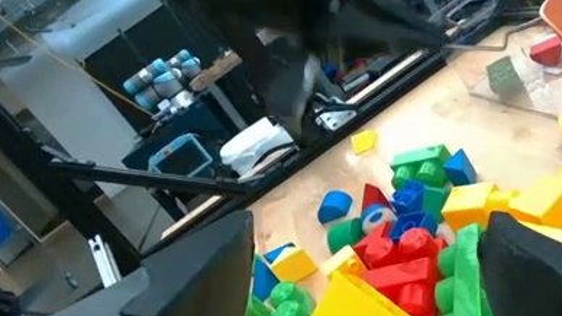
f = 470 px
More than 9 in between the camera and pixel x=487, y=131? Yes.
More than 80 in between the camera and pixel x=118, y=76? Yes.
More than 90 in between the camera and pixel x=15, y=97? Yes.
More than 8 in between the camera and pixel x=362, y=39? Yes.
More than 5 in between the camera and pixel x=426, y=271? Yes.
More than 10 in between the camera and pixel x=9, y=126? Yes.
